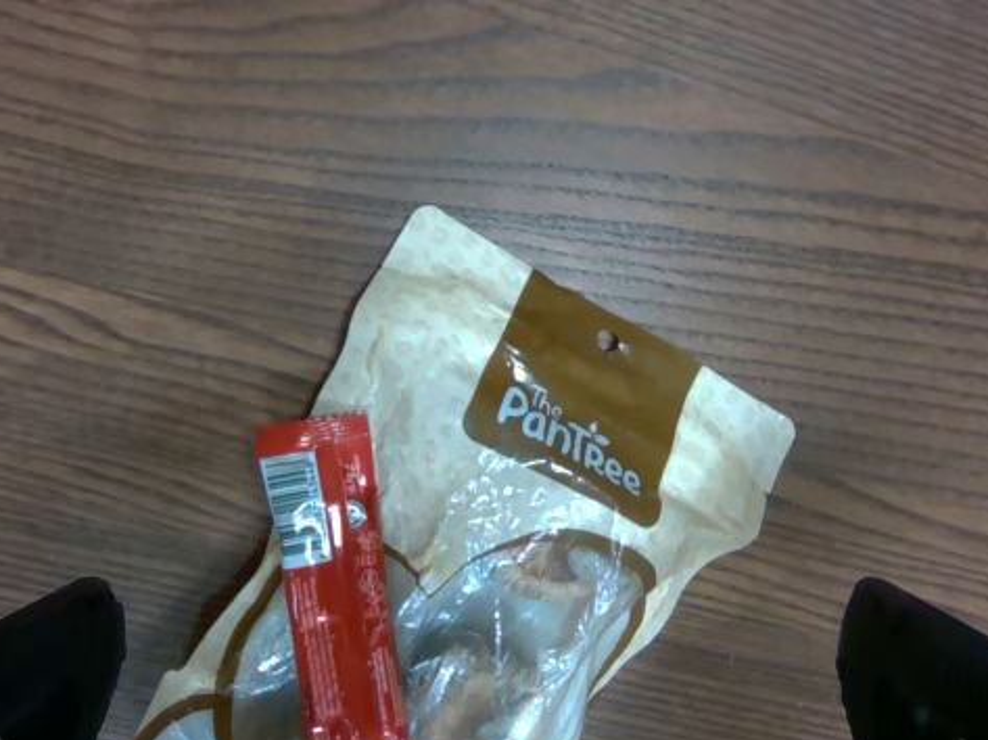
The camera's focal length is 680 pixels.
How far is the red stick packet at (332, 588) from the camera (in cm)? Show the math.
Physical span ≈ 2.8 cm
Endpoints: (286, 595), (386, 581)
Apparent span = √((386 − 286)² + (595 − 581)²) = 101 px
Depth = focal length × physical span / apparent span = 680 × 2.8 / 101 = 18.9 cm
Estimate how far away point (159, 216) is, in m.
0.212
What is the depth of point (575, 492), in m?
0.204
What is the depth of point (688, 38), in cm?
23.5
